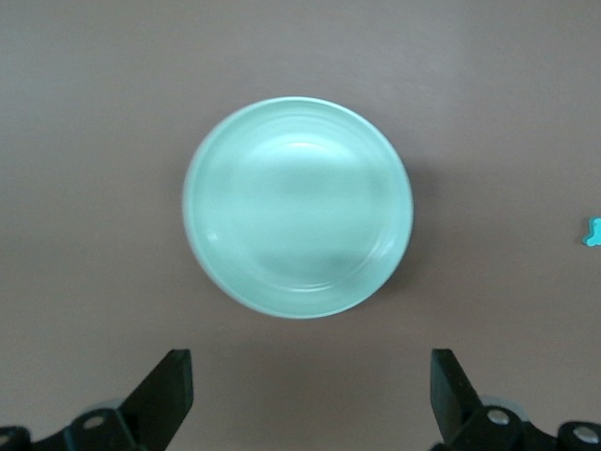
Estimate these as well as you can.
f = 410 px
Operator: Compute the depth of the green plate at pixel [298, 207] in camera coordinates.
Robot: roughly 14.6 inches
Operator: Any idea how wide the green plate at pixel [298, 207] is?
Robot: roughly 7.9 inches
